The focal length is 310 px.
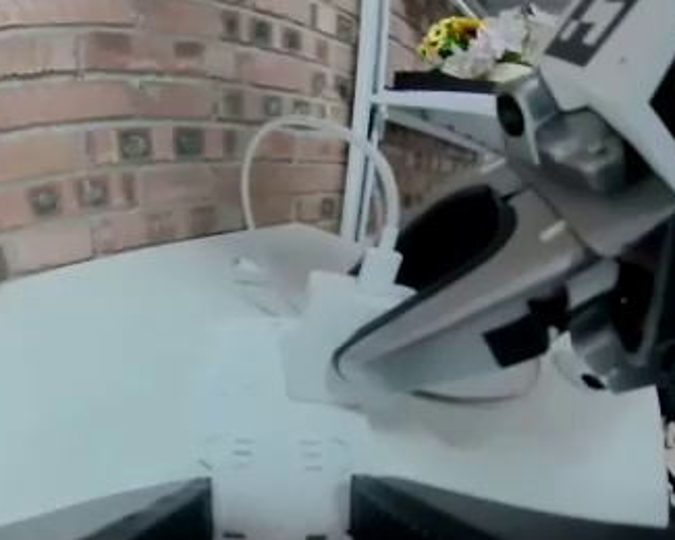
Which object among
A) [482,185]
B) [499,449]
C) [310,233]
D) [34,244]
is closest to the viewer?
[482,185]

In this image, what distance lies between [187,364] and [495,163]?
0.726 feet

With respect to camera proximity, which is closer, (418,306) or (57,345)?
(418,306)

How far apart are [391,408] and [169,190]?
0.406m

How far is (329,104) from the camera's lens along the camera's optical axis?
591mm

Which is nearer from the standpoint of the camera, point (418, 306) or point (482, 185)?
point (418, 306)

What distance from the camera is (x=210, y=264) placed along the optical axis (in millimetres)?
369

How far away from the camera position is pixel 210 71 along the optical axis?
0.401 metres

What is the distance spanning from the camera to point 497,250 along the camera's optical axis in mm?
103

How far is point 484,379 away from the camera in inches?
9.31

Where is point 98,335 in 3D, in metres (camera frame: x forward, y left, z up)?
(0.203, 0.194, -0.048)

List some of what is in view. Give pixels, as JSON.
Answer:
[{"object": "brick wall", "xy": [71, 25]}, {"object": "white power strip", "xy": [266, 482]}]

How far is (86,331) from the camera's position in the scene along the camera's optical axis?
20.4cm

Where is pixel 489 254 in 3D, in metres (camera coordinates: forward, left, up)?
(0.104, -0.050, 0.006)

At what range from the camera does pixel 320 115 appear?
0.584 m

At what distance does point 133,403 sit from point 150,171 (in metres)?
0.344

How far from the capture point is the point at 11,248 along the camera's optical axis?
0.838 feet

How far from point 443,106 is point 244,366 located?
20.50 inches
